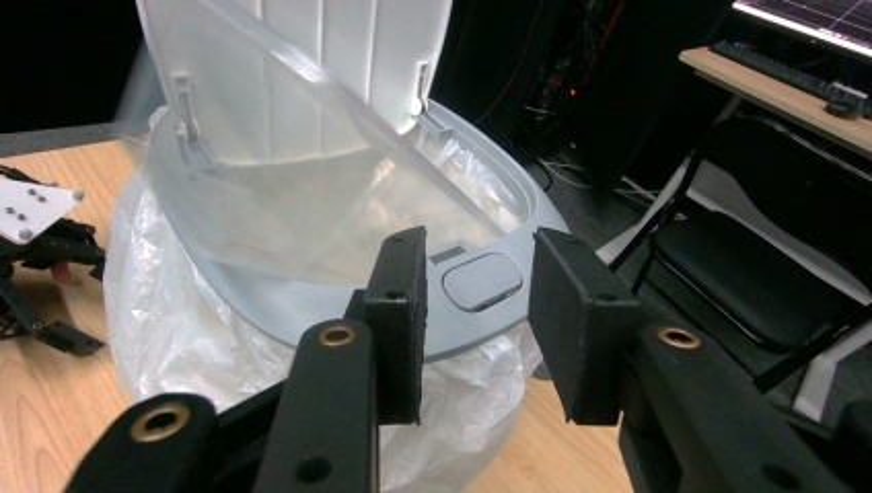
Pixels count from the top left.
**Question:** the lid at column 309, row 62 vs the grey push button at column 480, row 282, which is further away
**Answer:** The lid.

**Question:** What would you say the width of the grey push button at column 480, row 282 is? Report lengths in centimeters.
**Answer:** About 2.1 cm.

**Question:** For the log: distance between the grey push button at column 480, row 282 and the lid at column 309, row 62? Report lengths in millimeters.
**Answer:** About 151 mm.

